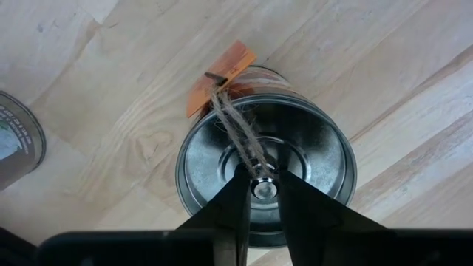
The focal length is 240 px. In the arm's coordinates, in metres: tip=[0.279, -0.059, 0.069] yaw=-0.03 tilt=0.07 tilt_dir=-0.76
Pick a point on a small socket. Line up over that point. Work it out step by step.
Small socket: pixel (262, 188)
Going straight down, the gripper lands at: (260, 177)
Offset right in the image ≈ -0.001 m
Offset up in the image ≈ 0.005 m (measured parallel to the ground, though from here the point appears below the landing spot)
Image right, in the arm's axes = (cos(yaw), sin(yaw)) = (cos(-0.03), sin(-0.03)) = (1.000, -0.030)
Image up, in the arm's axes = (-sin(yaw), cos(yaw)) = (0.030, 1.000)
Move = offset right × image right + offset up × image up = -0.001 × (1.000, -0.030) + 0.005 × (0.030, 1.000) = (-0.001, 0.005) m
Target = tip + move = (0.279, -0.059) + (-0.001, 0.005) = (0.278, -0.054) m
Length of the move = √((-0.001)² + 0.005²) = 0.005 m
Lined up to begin with (within 0.02 m)? 0.005 < 0.02, so yes
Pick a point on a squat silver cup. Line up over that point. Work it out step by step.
Squat silver cup: pixel (266, 158)
Going straight down, the gripper lands at: (260, 177)
Offset right in the image ≈ 0.001 m
Offset up in the image ≈ 0.014 m
Image right, in the arm's axes = (cos(yaw), sin(yaw)) = (cos(-0.03), sin(-0.03)) = (1.000, -0.030)
Image up, in the arm's axes = (-sin(yaw), cos(yaw)) = (0.030, 1.000)
Move = offset right × image right + offset up × image up = 0.001 × (1.000, -0.030) + 0.014 × (0.030, 1.000) = (0.001, 0.014) m
Target = tip + move = (0.279, -0.059) + (0.001, 0.014) = (0.280, -0.045) m
Length of the move = √(0.001² + 0.014²) = 0.014 m
Lined up to begin with (within 0.02 m)? 0.014 < 0.02, so yes
